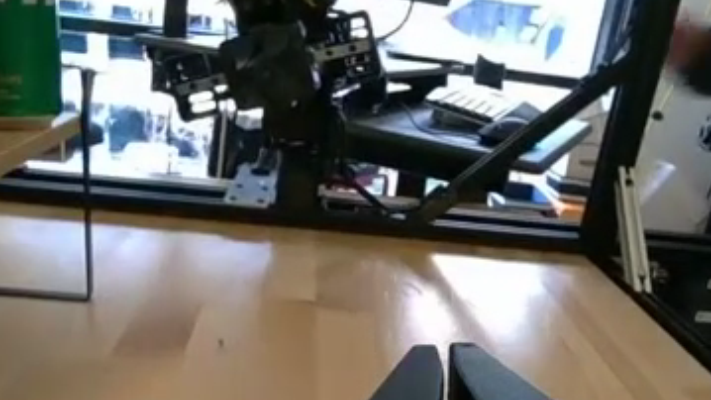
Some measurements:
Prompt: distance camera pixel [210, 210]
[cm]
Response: I'd estimate 73.2 cm.

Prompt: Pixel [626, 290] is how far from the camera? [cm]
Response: Somewhere near 68.0 cm.

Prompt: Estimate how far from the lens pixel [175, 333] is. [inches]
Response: 18.8 in from the camera.

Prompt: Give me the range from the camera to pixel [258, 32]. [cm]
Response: Looks like 54.8 cm.

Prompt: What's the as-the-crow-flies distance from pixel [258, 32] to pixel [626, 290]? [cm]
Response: My estimate is 46.2 cm.

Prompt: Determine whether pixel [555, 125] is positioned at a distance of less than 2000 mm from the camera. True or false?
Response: True

